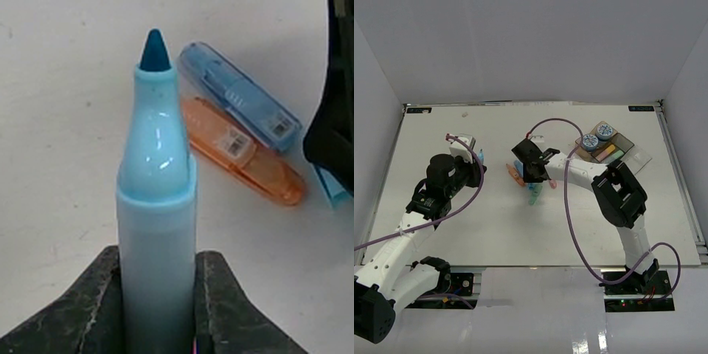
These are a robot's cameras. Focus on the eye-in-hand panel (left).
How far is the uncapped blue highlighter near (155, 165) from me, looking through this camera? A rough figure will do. Roughly 10 cm.
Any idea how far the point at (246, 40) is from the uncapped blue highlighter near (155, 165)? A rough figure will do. approx 30 cm
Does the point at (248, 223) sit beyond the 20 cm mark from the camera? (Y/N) Y
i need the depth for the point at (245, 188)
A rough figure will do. Approximately 36 cm.
